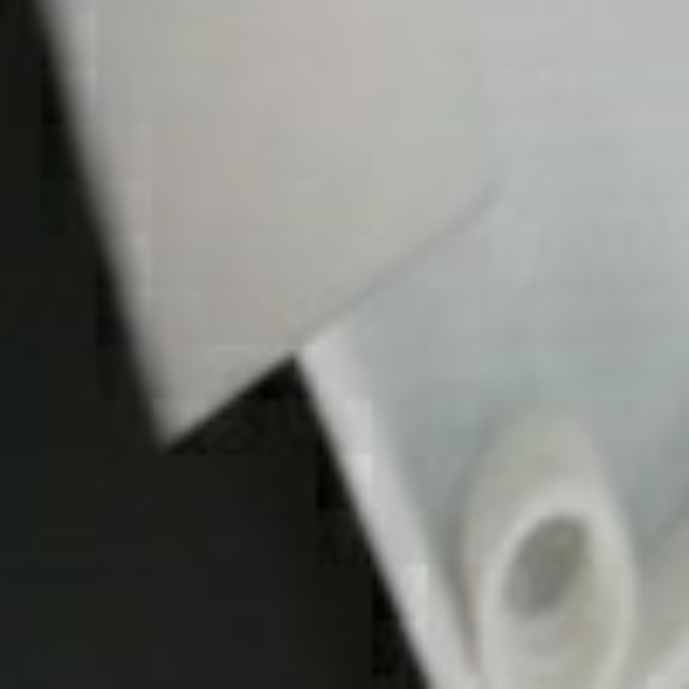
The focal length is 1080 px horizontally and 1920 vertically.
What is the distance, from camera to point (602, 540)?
8.59 inches

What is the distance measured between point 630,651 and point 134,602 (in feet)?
0.354

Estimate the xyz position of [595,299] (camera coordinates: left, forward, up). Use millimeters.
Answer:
(-55, 234, 6)

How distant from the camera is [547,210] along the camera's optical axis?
0.230 m

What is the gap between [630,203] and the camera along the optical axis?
0.231m

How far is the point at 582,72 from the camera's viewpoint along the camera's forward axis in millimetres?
225

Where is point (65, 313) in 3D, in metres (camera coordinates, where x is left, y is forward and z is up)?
(0.056, 0.230, 0.003)

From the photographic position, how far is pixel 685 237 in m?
0.233

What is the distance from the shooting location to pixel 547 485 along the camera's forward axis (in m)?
0.218

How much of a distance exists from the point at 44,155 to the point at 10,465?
0.038 m

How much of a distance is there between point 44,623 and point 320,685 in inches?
2.32

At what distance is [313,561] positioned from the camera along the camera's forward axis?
0.797ft

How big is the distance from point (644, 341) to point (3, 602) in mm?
141

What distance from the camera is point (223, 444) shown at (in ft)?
0.777

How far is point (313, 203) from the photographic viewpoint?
4.19 inches

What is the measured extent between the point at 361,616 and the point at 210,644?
3.3 centimetres

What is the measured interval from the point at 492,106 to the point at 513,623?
0.062 metres

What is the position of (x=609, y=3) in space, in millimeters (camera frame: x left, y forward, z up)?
(-55, 223, 40)
